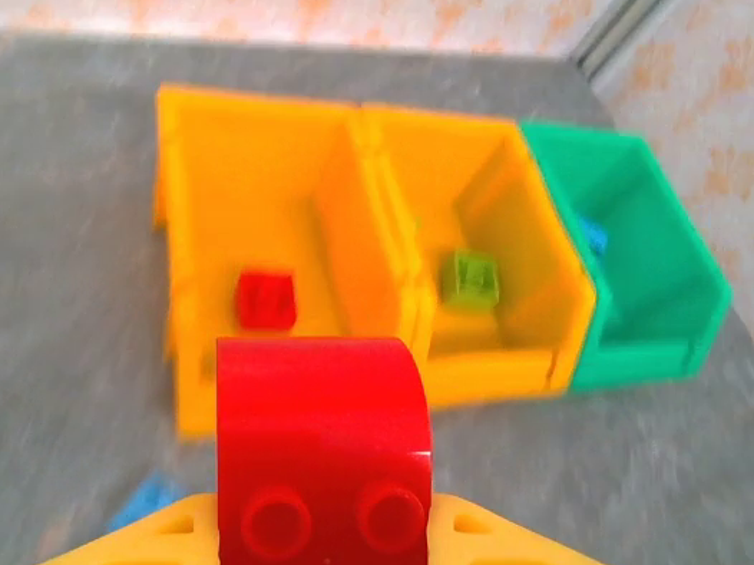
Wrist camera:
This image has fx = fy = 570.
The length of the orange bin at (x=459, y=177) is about 18.5 centimeters.
